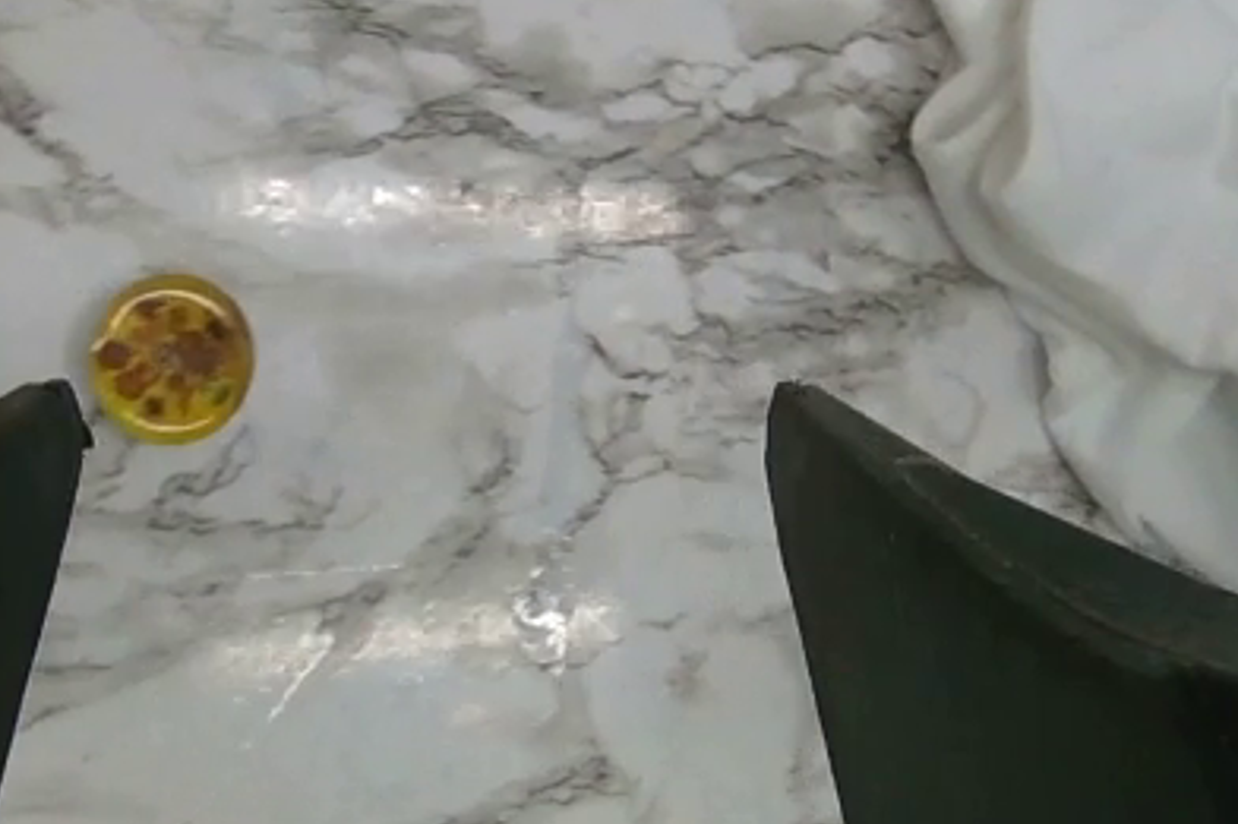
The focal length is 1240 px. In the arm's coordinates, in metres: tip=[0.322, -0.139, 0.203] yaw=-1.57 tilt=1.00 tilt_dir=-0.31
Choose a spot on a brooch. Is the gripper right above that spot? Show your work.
Brooch: pixel (172, 355)
Spot straight below the gripper: (138, 369)
Gap right in the picture ≈ 0.008 m
Gap up in the picture ≈ 0.003 m
Picture right, in the arm's axes = (cos(yaw), sin(yaw)) = (cos(-1.57), sin(-1.57)) = (0.001, -1.000)
Picture up, in the arm's axes = (-sin(yaw), cos(yaw)) = (1.000, 0.001)
Move = gap right · picture right + gap up · picture up = 0.008 · (0.001, -1.000) + 0.003 · (1.000, 0.001) = (0.003, -0.008) m
Target = tip + move = (0.322, -0.139) + (0.003, -0.008) = (0.325, -0.147) m
Distance to move = √(0.003² + (-0.008)²) = 0.009 m
Lined up (within 0.02 m)? 0.009 < 0.02, so yes
